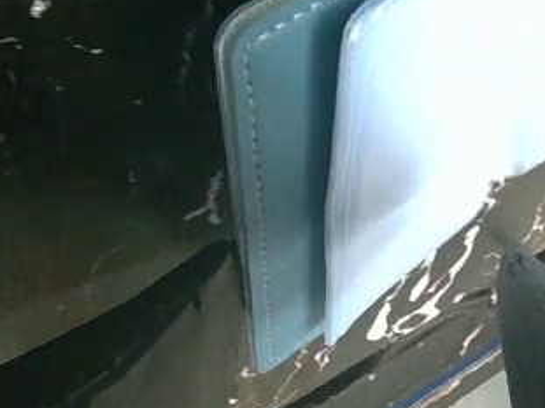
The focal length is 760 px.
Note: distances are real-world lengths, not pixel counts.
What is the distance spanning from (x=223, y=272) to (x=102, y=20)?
48 millimetres

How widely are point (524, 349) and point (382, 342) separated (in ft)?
0.545

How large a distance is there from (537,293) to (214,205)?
0.223ft

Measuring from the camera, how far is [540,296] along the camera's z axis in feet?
0.356

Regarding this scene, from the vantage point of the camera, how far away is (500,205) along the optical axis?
0.246m

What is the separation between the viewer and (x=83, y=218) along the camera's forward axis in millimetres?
134

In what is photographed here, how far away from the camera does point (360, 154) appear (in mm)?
134

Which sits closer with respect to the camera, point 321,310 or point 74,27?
point 74,27

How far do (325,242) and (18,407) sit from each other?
0.269ft

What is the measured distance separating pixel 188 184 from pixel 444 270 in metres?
0.142

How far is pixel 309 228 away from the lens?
0.145 m

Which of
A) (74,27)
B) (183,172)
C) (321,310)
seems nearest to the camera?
(74,27)

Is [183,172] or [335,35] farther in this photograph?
[183,172]

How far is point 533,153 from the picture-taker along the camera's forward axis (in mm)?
192

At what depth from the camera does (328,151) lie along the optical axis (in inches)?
5.16

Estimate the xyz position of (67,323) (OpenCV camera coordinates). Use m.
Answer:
(-0.039, 0.023, 0.155)

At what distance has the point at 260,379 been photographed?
235 millimetres

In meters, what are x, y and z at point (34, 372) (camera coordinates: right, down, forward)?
(-0.026, 0.018, 0.088)

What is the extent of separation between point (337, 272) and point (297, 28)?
0.203ft

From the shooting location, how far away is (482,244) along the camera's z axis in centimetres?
26.4

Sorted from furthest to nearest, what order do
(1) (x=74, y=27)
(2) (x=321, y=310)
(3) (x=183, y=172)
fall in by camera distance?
(2) (x=321, y=310)
(3) (x=183, y=172)
(1) (x=74, y=27)

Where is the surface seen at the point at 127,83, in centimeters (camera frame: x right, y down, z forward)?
(-2.1, -1.8, 11.6)
